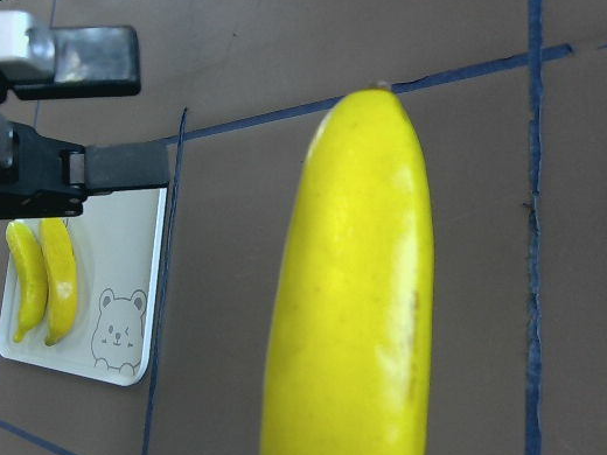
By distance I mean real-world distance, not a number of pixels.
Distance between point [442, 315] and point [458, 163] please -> 11.7 centimeters
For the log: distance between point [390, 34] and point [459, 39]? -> 6.7 centimeters
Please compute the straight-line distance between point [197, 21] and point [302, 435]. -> 63.7 centimeters
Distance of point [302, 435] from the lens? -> 11.9 centimeters
